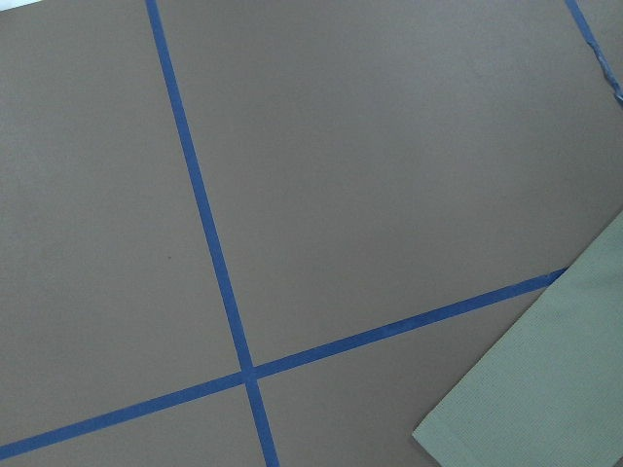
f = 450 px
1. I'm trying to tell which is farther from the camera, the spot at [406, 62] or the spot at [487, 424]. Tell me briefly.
The spot at [406, 62], by depth.
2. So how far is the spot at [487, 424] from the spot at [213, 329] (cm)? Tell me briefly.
It comes to 23.2 cm.
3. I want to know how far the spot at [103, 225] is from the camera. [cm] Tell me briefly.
About 38.9 cm from the camera.
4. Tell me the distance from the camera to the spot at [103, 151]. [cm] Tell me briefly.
I'd estimate 40.3 cm.
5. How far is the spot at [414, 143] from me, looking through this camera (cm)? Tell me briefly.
It's roughly 41.0 cm from the lens.
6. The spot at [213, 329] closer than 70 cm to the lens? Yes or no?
Yes.
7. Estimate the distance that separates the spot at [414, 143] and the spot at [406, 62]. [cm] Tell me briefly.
I get 8.2 cm.
